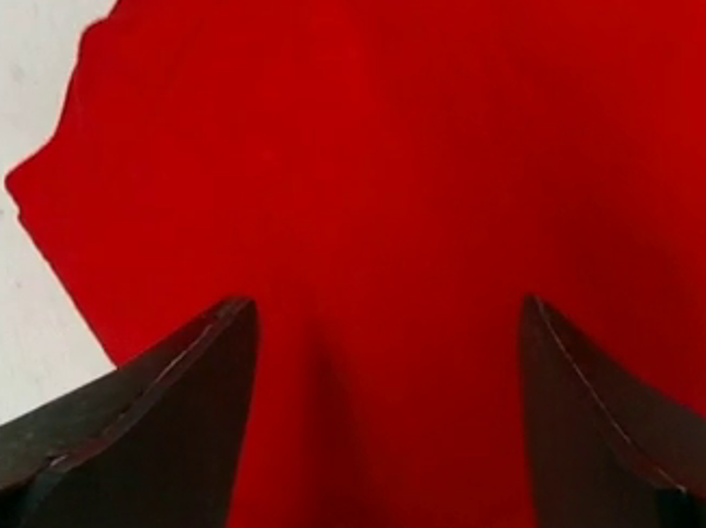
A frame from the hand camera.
Operator: Is the cloth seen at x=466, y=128 positioned to the left or right of the gripper in this frame? Answer in a sentence.
Robot: Aligning the TCP with the cloth requires a shift to the right.
Operator: how far forward must the claw go to be level with the cloth
Answer in a sentence.
Robot: In the pointing direction, the distance still to close between the jaws and the cloth is 2.2 inches.
